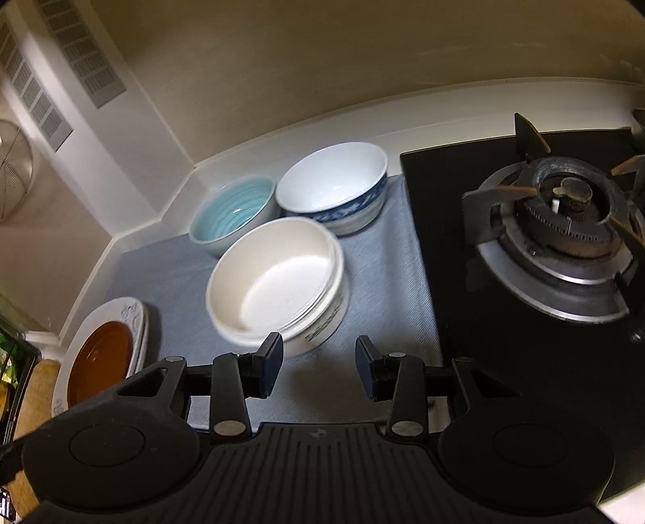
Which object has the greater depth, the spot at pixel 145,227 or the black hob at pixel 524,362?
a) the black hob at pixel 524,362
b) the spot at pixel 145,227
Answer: b)
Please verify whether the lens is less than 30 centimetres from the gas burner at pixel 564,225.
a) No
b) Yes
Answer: b)
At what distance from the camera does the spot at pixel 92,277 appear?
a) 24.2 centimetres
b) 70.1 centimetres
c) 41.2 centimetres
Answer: c)
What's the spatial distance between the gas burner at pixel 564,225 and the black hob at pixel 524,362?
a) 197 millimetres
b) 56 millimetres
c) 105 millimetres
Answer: c)
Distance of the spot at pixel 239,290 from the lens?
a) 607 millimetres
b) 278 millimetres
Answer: b)
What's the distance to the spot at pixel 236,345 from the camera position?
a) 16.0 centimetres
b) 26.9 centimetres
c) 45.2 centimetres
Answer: b)
